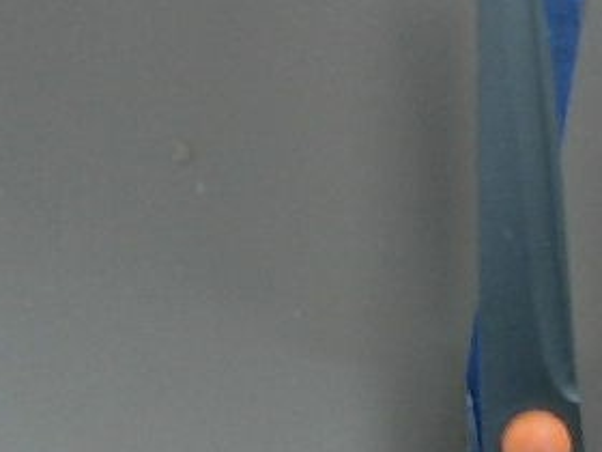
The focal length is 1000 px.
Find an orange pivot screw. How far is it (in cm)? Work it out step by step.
Location: (536, 444)
Endpoints: (502, 446), (572, 446)
Apparent span = 572 - 502 = 70 px
Real span ≈ 1.0 cm
Distance = focal length · real span / apparent span = 1000 · 1.0 / 70 = 14.3 cm
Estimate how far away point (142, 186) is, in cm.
16.5
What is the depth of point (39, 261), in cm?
16.7
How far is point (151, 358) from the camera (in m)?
0.17
